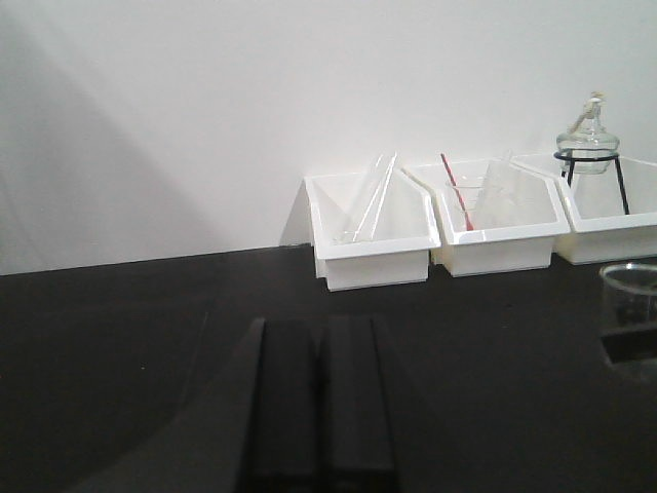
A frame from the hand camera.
<question>Compute the depth of the spot at x=325, y=215 in camera coordinates. Use inches. No need to be exact.</question>
<answer>32</answer>
<question>Now find how far the spot at x=595, y=421 is from the spot at x=325, y=215. Use inches. No need to be exact.</question>
<answer>20</answer>
<question>What's the distance to the spot at x=393, y=217 from the camera position? Use inches. No need to be exact.</question>
<answer>30</answer>
<question>What depth would a depth sensor at the camera report for the spot at x=608, y=250? Use inches. No need to be exact.</question>
<answer>26</answer>
<question>Is the spot at x=595, y=421 more in the foreground than the spot at x=496, y=365?</question>
<answer>yes</answer>
<question>What's the camera's distance to the spot at x=631, y=444? Use inches. No need to be exact.</question>
<answer>14</answer>
<question>I want to know how far the spot at x=337, y=71 is from the camera. Use inches. No need to be exact.</question>
<answer>31</answer>
<question>Determine the distance from the spot at x=631, y=444 to the spot at x=608, y=250. Use inches. No need to be exact.</question>
<answer>14</answer>
